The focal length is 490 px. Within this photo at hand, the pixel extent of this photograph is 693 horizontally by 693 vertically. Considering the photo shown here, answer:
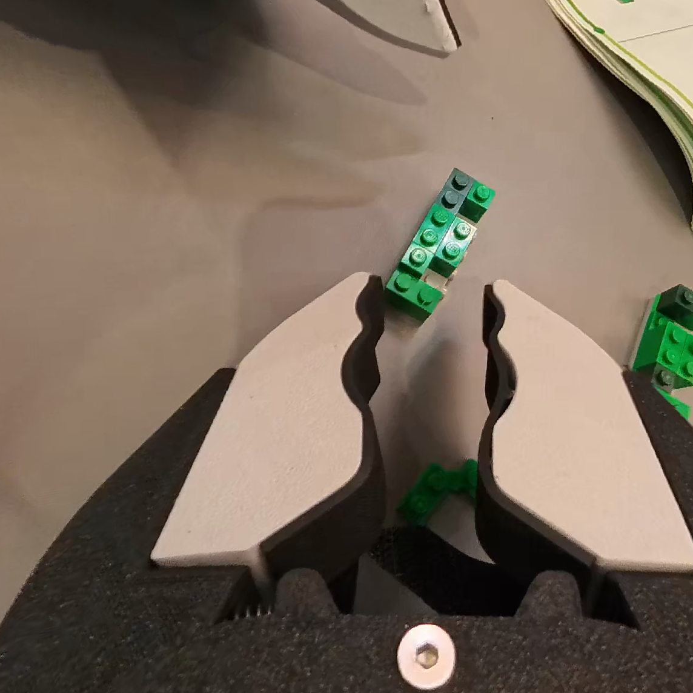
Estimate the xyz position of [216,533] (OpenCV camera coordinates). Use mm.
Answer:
(-16, 24, 70)

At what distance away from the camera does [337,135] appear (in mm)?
169

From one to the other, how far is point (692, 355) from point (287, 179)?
5.77 inches

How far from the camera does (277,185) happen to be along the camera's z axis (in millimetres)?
163

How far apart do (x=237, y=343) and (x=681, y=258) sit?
0.550 ft

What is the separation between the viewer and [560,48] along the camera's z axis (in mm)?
191

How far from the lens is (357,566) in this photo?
0.138 m

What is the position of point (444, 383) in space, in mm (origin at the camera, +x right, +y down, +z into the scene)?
(32, 11, 152)

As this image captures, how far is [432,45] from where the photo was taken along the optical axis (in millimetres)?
126

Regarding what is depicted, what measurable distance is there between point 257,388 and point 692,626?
73 millimetres

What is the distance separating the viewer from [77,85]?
16.4cm

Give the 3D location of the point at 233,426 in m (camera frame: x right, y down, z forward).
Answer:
(-0.018, 0.013, 0.086)

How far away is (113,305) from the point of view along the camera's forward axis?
0.489 ft

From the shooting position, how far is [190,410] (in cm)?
9.0

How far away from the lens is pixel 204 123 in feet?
0.543

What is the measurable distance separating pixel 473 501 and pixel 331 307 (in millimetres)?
76
